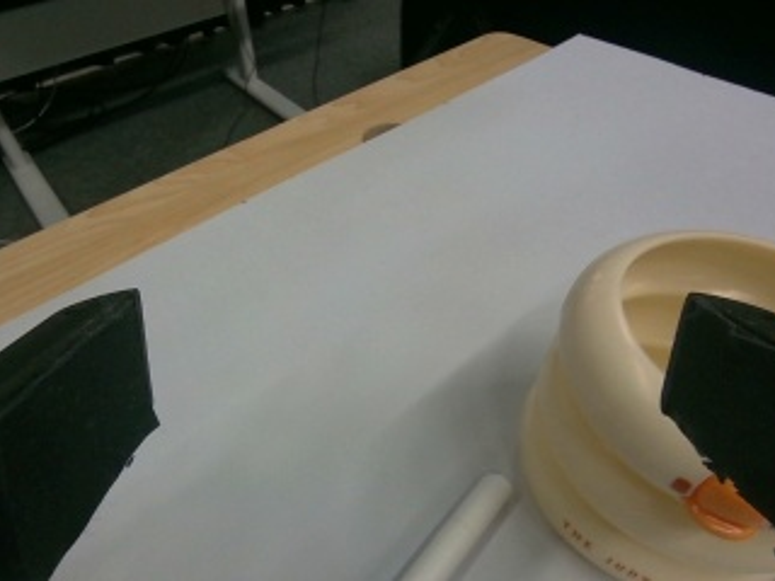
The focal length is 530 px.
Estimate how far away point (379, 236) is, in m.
0.330
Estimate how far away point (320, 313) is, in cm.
28.9
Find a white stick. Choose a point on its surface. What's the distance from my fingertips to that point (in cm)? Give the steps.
Where the fingertips would meet: at (400, 326), depth ~ 11.4 cm
White stick: at (458, 533), depth ~ 20.1 cm
Ahead = object depth - fingertip depth = 20.1 - 11.4 = 8.7 cm
Right of the fingertips ~ 3.0 cm
Down from the fingertips ~ 8.6 cm
Distance = sqrt(ahead**2 + right**2 + down**2) = sqrt(8.7**2 + 3.0**2 + 8.6**2) = 12.6 cm
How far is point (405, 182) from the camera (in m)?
0.368
